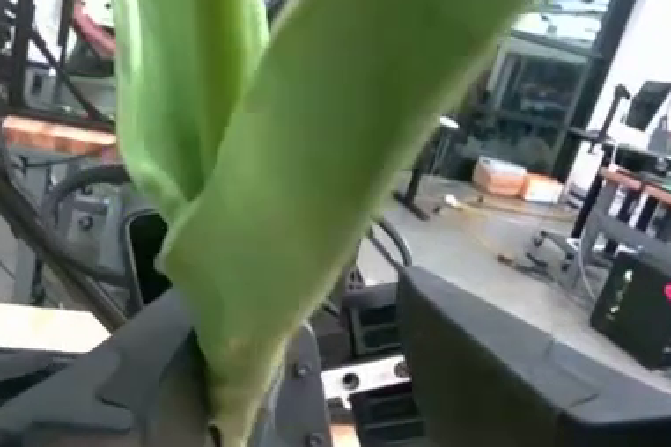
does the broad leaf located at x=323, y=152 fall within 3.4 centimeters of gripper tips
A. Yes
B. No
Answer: B.
